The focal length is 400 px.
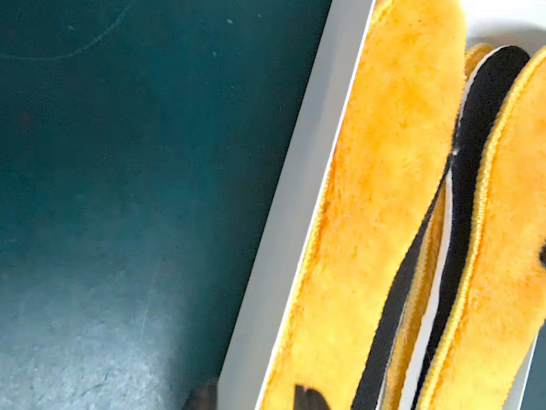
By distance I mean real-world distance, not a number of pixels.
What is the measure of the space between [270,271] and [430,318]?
3.55 inches

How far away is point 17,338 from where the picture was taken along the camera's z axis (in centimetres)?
13.9

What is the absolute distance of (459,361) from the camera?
0.204 meters

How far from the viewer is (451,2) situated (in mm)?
181

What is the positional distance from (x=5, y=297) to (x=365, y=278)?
0.137 meters

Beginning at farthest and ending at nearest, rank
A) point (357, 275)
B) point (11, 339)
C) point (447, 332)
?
point (447, 332) → point (357, 275) → point (11, 339)

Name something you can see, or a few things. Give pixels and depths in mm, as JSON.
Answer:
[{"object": "black insole", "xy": [493, 84], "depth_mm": 208}]

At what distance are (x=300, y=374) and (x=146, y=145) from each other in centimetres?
10.6

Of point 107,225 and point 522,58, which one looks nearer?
point 107,225

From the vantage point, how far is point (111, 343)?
156mm

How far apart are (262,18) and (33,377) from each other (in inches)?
6.24

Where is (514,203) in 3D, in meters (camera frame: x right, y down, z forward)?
(0.120, -0.001, 0.204)

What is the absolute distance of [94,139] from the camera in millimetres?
143

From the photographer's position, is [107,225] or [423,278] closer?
[107,225]

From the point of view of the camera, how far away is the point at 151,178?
0.156 meters

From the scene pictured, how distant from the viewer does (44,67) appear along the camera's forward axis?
0.434 ft

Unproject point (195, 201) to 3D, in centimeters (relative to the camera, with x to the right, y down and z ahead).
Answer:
(-3.3, -0.2, 16.6)

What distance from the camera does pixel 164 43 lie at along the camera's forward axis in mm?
151
